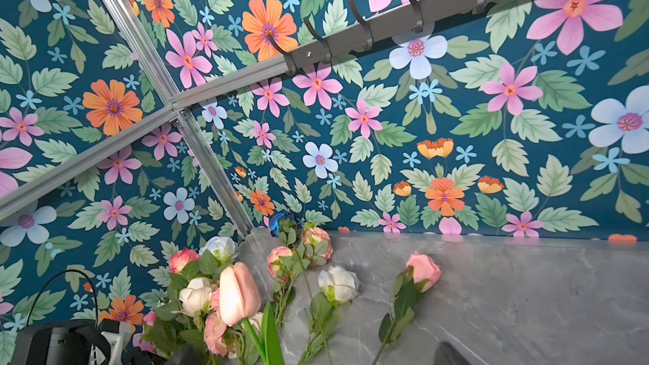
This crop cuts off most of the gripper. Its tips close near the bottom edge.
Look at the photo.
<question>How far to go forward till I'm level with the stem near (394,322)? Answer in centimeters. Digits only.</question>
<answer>28</answer>
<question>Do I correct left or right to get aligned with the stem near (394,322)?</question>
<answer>right</answer>
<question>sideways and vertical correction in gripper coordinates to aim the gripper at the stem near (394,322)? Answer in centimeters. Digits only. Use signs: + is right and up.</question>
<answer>13, -30</answer>
